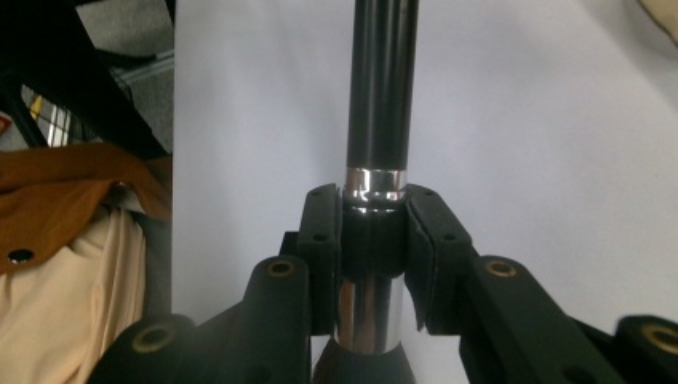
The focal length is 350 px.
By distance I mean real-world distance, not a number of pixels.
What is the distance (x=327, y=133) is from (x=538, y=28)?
0.155 metres

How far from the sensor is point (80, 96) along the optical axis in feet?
1.187

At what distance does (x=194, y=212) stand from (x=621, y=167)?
0.807 ft

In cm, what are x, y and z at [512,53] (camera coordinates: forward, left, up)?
(22.3, -11.2, 8.9)

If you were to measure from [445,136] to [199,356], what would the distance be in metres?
0.185

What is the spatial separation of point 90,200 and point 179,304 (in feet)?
0.555

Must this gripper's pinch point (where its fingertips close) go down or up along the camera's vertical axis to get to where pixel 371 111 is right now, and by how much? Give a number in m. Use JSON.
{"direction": "up", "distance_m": 0.024}

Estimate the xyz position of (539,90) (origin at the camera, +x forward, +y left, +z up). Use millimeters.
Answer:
(209, -122, 61)

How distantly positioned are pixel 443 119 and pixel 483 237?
0.251ft

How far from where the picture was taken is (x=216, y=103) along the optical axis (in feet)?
0.834

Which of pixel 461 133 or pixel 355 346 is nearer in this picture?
pixel 355 346

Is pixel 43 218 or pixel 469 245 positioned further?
pixel 43 218

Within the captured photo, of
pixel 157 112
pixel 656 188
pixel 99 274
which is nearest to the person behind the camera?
pixel 656 188

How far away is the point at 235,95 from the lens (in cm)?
25.4

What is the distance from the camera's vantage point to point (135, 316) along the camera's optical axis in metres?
0.259

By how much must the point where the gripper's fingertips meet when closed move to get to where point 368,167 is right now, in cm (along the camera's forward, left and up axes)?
(-3.6, 0.2, 1.2)

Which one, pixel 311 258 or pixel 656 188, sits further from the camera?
pixel 656 188

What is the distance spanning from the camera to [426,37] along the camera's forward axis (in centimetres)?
24.1

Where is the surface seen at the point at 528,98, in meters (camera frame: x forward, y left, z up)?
(0.208, -0.114, 0.056)

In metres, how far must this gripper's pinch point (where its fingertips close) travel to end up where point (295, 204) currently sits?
0.104

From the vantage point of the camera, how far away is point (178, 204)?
0.740 ft

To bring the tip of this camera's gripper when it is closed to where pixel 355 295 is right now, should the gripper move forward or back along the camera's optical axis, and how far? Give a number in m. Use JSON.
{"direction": "back", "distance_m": 0.023}

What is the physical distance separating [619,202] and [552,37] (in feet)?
0.375

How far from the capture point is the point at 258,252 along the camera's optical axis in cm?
20.2

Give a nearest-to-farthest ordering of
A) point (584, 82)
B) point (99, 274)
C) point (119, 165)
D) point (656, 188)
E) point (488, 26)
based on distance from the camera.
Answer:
point (656, 188), point (584, 82), point (488, 26), point (99, 274), point (119, 165)

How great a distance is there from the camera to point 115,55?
4.255ft

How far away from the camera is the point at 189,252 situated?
0.689 ft
